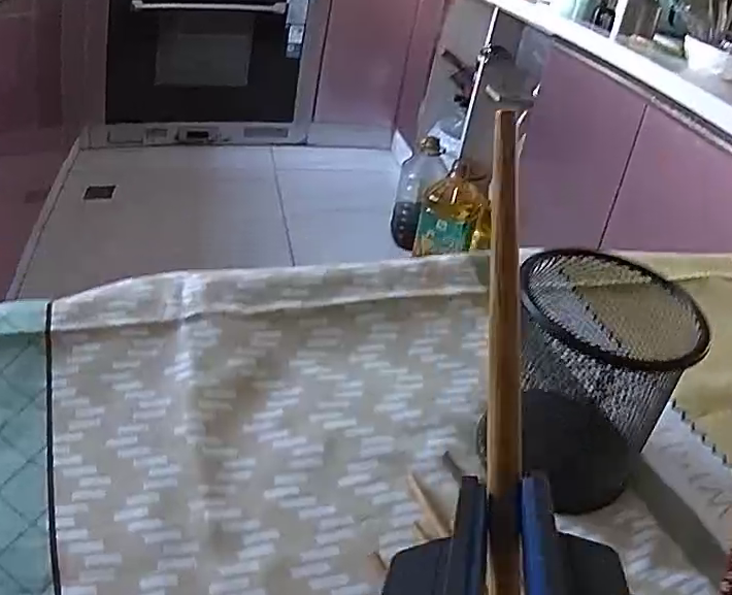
How much farther off is the point at (237, 180) than the point at (690, 106) (cm)? Digits only.
127
How much farther off is the point at (430, 101) than the point at (146, 355) (cm)? Digits only.
182
How much farther off is the point at (309, 194) than the point at (723, 334) (cm)? Digits only.
171
From where this photo was taken, how far away is the point at (330, 47) (cm)? Digits only.
225
Please determine how far apart the point at (690, 106) and the point at (723, 334) are. Answer in cm. Digits only.
62
What's the distance between the point at (237, 180) and the point at (309, 194) (cm)? Digits only.
26
